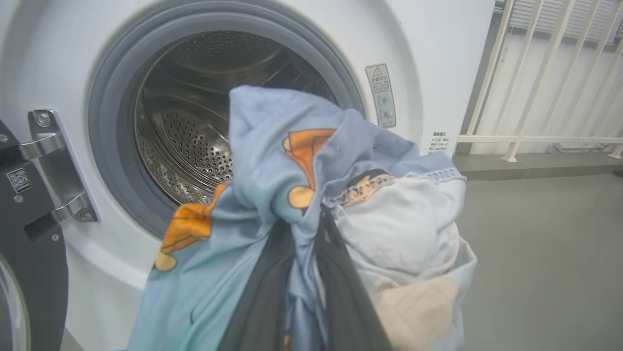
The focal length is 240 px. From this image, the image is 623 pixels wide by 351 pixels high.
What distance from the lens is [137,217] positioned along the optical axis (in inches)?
11.72

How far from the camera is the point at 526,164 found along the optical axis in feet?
4.129

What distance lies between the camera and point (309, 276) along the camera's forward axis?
0.075 m

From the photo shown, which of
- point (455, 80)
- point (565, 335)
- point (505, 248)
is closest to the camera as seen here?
point (455, 80)

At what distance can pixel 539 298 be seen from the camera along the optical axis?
24.79 inches

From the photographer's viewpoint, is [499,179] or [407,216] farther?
[499,179]

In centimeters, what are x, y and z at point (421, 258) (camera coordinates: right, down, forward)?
(3.9, 3.0, 8.3)

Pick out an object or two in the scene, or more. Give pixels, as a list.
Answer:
- steel drum (194,136)
- washing machine door (28,283)
- clothes (292,160)

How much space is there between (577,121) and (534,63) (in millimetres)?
511

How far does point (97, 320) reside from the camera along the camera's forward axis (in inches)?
13.66

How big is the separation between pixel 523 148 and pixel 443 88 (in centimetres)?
144.5

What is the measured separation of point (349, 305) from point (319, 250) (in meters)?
0.021

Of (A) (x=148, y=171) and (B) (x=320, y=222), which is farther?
(A) (x=148, y=171)

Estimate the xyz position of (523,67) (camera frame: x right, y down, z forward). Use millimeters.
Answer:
(986, -472, 1058)

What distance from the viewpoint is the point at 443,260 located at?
0.289ft

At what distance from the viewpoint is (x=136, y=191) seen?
28.7cm

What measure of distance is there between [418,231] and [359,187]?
0.085 ft

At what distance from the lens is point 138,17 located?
21.1 cm
